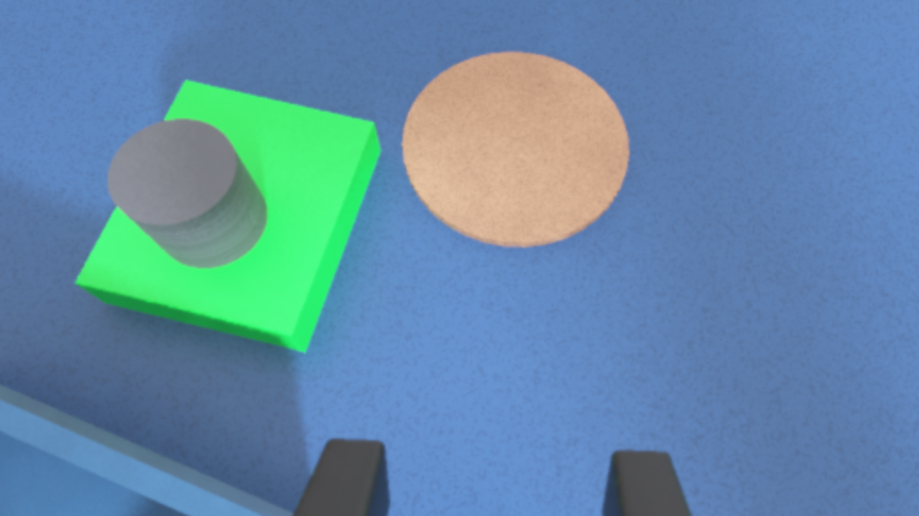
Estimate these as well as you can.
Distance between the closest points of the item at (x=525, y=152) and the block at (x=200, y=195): 1.0 cm
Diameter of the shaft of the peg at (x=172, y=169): 4.1 cm
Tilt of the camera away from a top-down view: 25°
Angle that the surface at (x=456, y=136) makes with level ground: 0°
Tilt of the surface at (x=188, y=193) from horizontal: 0°
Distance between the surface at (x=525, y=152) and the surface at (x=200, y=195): 13.2 cm
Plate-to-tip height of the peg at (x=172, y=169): 3.4 cm
